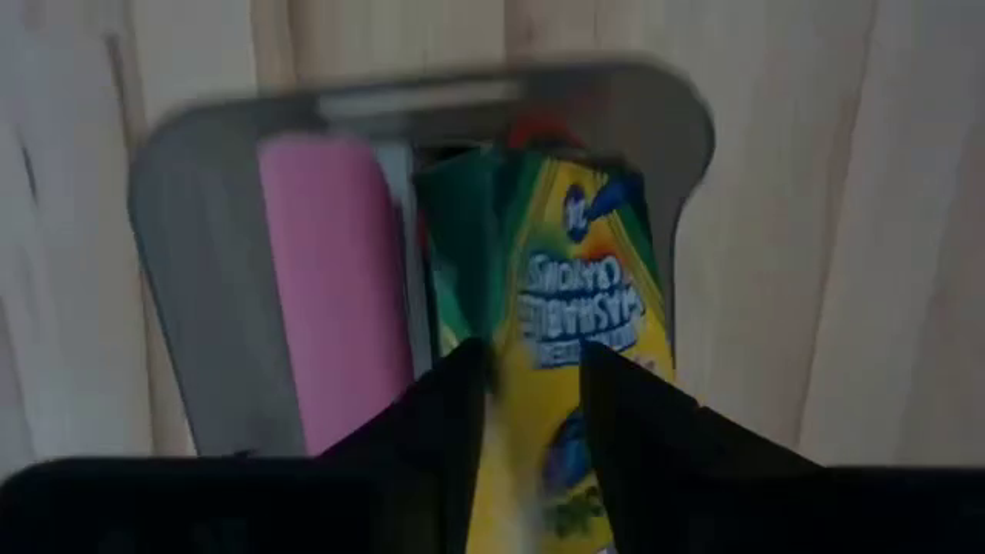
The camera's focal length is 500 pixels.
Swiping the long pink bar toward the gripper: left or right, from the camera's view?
right
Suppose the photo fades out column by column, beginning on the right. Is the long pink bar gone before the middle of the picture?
no
